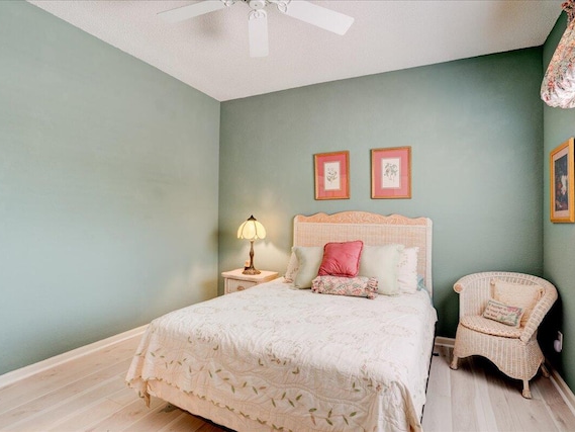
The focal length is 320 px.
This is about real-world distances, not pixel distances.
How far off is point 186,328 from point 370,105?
114 inches

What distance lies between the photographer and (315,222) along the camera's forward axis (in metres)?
3.74

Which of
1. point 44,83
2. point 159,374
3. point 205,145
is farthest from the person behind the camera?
point 205,145

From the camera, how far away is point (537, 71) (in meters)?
2.87

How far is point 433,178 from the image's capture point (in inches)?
127

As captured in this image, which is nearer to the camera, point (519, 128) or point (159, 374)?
point (159, 374)

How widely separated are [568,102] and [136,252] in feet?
12.3

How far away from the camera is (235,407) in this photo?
1.64 meters

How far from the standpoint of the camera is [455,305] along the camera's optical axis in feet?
10.3

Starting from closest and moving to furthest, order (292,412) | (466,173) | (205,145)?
1. (292,412)
2. (466,173)
3. (205,145)

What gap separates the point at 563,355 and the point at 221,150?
4100 mm

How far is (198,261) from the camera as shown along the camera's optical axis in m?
4.13

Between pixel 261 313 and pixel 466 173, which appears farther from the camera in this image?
pixel 466 173

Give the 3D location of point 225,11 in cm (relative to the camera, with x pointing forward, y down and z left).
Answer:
(249, -157, 47)

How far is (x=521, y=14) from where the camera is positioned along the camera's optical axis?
7.95ft

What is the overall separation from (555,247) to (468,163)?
3.33ft

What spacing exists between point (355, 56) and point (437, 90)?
35.4 inches

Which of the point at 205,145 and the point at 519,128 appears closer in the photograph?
the point at 519,128

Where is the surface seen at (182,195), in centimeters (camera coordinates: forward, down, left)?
(389, -24, 126)

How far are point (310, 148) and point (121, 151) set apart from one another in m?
2.02

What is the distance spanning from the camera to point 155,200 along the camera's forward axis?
11.6 ft

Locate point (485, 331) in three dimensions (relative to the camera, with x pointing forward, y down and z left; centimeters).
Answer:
(237, 86, -147)

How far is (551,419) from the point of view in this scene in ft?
6.42
